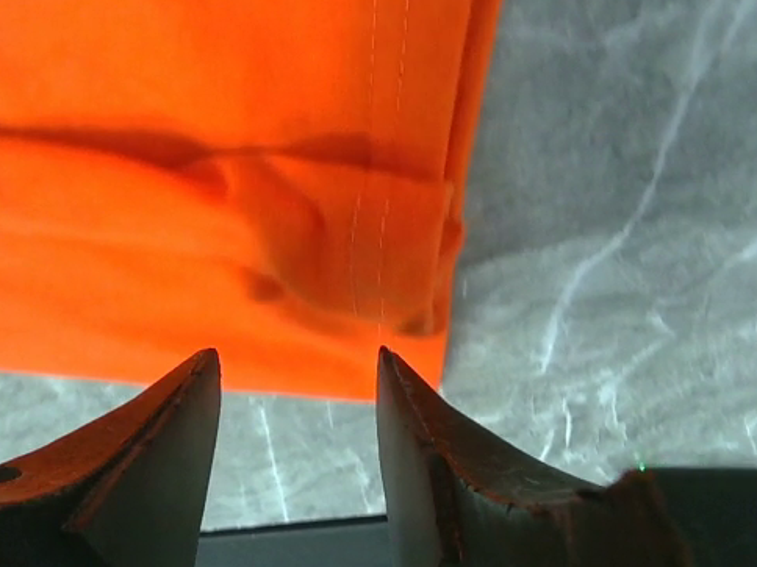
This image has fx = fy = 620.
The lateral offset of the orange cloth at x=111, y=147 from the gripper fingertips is 4.2 cm left.
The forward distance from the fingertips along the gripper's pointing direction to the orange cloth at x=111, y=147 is 3.3 cm.
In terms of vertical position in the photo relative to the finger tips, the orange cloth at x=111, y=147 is further up.
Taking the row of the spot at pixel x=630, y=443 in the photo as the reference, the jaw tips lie above it.
